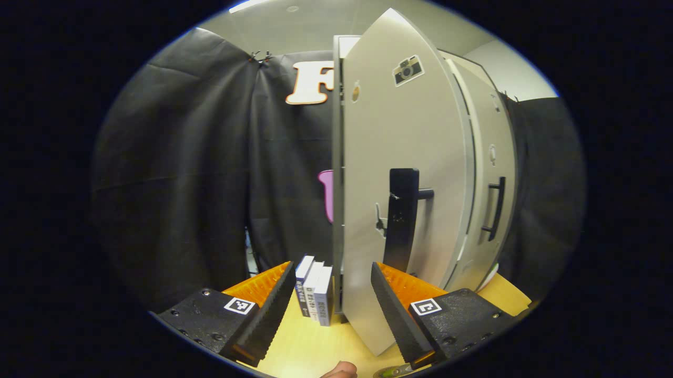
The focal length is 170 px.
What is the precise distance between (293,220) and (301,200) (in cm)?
10.5

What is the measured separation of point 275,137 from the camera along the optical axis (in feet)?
2.111

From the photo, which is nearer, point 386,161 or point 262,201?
point 386,161

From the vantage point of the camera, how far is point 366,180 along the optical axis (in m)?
0.240

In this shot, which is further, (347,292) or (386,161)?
(347,292)

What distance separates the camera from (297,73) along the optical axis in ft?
1.887

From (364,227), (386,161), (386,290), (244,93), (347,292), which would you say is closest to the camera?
(386,290)

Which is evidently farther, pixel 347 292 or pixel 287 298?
pixel 347 292

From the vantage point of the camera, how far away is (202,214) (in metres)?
0.399

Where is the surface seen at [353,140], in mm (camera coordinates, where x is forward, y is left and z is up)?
(273, -29, 99)

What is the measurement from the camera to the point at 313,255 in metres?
0.744

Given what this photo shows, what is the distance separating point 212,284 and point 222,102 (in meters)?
0.738

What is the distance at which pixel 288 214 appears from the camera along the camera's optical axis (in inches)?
27.70

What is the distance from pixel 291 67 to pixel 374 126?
0.729 meters

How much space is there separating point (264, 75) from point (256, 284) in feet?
3.059

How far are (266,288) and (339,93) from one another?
1.218 ft

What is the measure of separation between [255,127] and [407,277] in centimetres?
74.9

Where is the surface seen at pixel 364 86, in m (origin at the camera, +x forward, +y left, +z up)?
(0.217, -0.046, 0.192)

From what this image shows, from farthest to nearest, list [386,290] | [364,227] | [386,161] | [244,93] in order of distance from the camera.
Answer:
[244,93], [364,227], [386,161], [386,290]

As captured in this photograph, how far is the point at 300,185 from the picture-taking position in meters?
0.692

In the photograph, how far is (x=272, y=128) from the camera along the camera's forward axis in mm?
632

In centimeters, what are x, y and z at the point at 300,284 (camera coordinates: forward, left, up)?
(42.7, 10.7, -31.9)

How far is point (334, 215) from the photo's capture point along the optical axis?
12.74 inches
